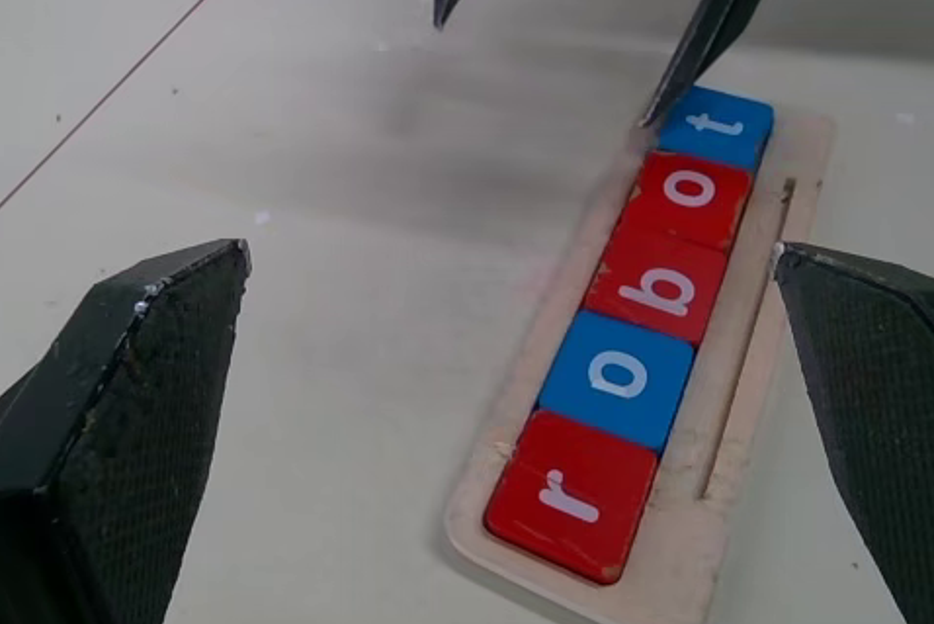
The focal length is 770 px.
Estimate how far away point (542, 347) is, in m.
0.197
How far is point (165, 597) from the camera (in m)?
0.075
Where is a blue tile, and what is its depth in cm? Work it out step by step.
Position in the image: (618, 378)
Edge pixels: (557, 354), (678, 399)
Size in pixels = sqrt((678 - 557)^2 + (399 - 354)^2) = 129 px
Real size ≈ 3.0 cm
Depth = focal length * real size / size in pixels = 770 * 3.0 / 129 = 17.9 cm
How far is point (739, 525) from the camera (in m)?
0.163
